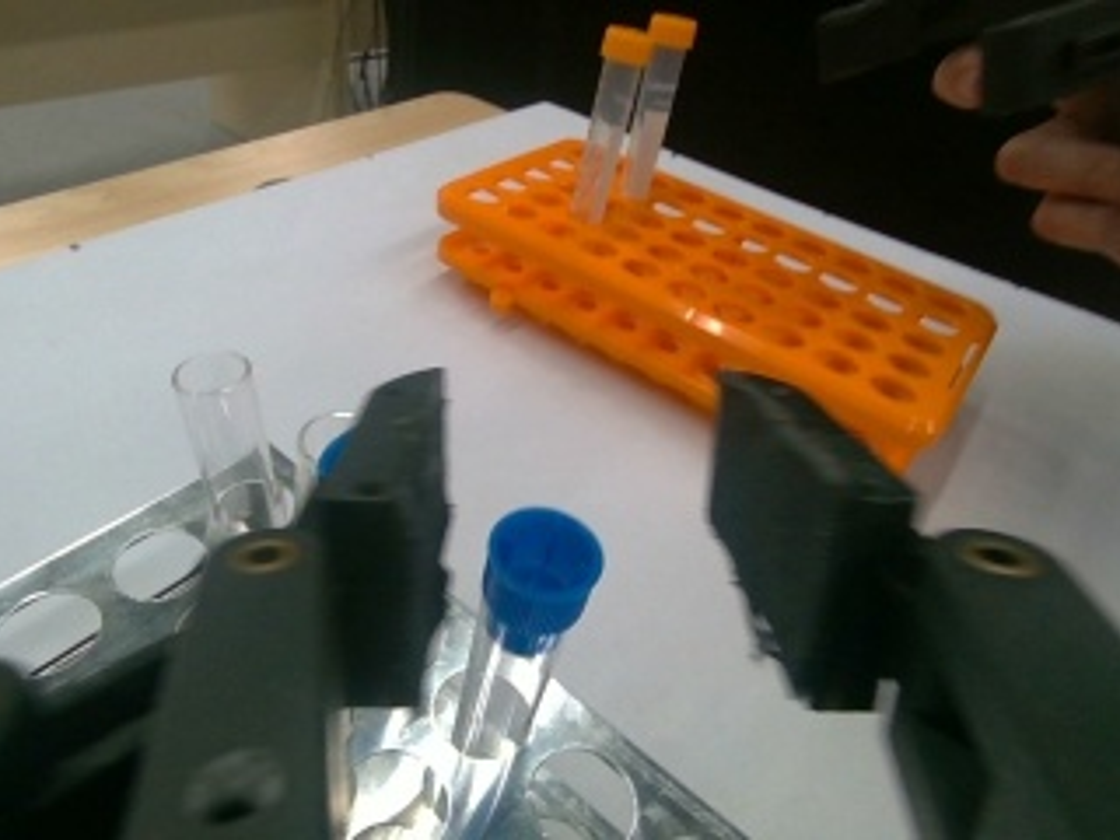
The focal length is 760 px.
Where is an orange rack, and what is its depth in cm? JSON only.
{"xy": [691, 288], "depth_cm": 32.9}
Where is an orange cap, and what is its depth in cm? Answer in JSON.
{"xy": [624, 43], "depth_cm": 31.6}
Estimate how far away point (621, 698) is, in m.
0.228
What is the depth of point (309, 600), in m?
0.067
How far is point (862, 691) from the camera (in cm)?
8.4
